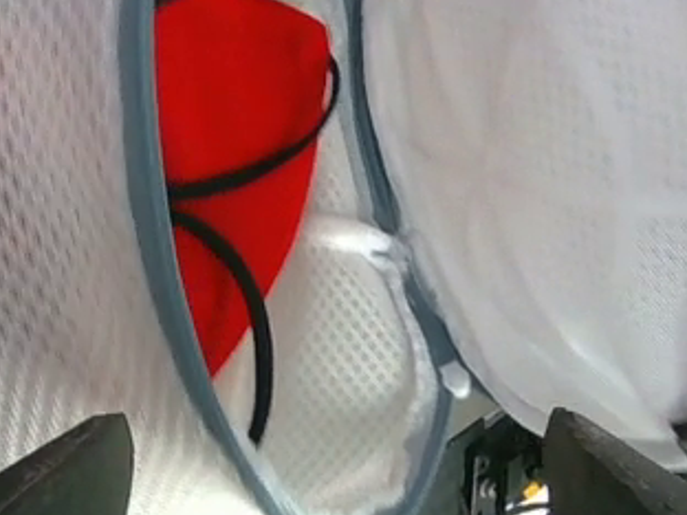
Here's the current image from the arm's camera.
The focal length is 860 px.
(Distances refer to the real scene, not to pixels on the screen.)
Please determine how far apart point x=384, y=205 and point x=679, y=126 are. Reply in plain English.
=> In the real scene, point x=384, y=205 and point x=679, y=126 are separated by 3.3 inches, point to point.
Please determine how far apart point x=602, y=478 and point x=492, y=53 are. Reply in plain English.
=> In the real scene, point x=602, y=478 and point x=492, y=53 are separated by 4.4 inches, point to point.
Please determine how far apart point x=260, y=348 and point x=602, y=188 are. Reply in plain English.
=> In the real scene, point x=260, y=348 and point x=602, y=188 are separated by 3.3 inches, point to point.
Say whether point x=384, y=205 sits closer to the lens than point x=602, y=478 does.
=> no
